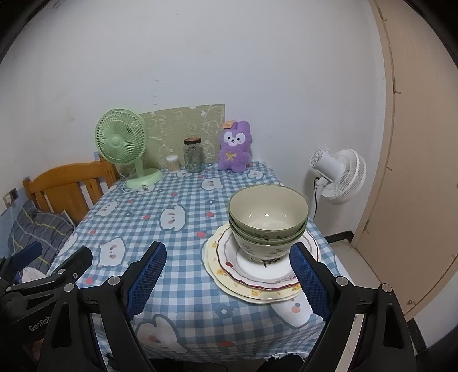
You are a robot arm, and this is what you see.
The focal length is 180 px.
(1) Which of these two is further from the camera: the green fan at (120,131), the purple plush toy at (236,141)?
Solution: the purple plush toy
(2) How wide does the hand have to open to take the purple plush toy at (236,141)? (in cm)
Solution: 11.8cm
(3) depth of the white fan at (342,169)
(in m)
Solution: 0.678m
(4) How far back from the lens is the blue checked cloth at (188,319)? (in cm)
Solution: 22.1cm
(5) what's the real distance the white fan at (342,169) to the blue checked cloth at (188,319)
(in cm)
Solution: 80.8cm
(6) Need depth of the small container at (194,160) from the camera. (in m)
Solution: 0.711m
